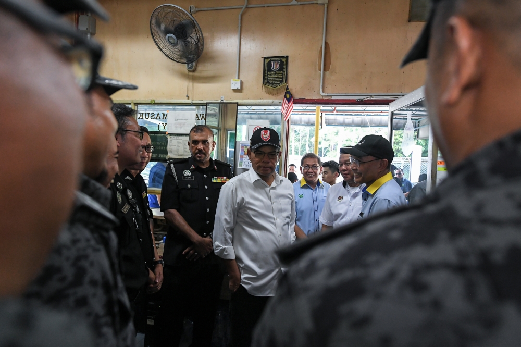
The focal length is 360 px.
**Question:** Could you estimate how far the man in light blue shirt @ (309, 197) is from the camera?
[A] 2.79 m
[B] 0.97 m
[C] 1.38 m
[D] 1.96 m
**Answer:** A

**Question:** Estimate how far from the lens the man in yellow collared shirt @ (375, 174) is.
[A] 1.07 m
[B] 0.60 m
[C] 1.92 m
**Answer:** C

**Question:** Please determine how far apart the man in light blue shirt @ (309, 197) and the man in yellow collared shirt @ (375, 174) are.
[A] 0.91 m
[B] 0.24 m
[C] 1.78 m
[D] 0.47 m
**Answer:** A

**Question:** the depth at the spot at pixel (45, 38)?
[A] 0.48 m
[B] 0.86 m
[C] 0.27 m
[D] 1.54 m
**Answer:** A

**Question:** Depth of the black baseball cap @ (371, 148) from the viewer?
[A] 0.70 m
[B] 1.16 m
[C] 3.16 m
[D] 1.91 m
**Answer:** D

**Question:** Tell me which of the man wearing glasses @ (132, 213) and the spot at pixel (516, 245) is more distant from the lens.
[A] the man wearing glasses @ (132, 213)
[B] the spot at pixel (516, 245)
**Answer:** A

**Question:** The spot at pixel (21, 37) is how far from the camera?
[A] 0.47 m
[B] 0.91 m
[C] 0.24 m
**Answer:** A

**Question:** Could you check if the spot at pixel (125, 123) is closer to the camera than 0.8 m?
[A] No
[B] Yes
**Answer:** A

